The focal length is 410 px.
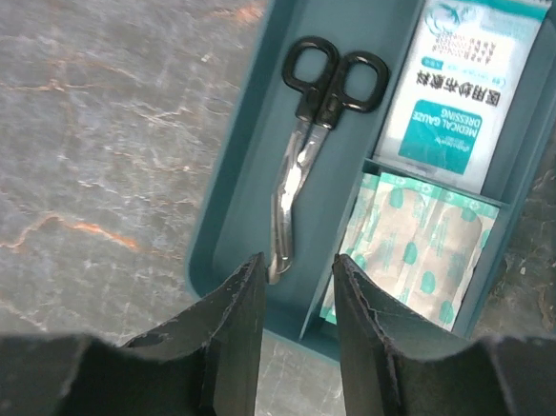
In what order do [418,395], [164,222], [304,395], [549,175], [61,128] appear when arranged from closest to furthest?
[418,395] < [549,175] < [304,395] < [164,222] < [61,128]

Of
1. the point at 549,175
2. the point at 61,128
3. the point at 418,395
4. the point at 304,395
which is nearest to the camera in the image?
the point at 418,395

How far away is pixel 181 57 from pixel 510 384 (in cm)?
27.9

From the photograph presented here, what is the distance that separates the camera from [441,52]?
0.211 metres

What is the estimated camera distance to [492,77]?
8.09 inches

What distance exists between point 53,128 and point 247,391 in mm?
272

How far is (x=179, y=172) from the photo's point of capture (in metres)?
0.273

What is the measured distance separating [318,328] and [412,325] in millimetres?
164

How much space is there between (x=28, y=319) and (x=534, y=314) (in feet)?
1.097

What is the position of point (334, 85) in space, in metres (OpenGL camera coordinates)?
(0.033, 0.071, -0.236)

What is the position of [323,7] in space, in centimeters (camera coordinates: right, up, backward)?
(2.8, 11.9, -24.4)

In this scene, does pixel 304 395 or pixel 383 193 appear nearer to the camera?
pixel 383 193

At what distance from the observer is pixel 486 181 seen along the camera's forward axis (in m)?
0.214

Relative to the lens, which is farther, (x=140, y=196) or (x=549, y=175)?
(x=140, y=196)

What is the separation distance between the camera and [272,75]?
0.251 m

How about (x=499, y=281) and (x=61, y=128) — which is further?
(x=61, y=128)

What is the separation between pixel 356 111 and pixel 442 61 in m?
0.052

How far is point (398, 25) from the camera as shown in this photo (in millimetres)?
231

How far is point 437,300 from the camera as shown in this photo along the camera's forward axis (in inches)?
8.46

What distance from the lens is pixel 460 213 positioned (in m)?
0.211

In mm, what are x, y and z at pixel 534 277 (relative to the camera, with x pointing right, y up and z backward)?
(136, -37, -208)

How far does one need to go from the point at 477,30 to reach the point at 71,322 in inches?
12.42

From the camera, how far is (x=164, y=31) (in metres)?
0.277
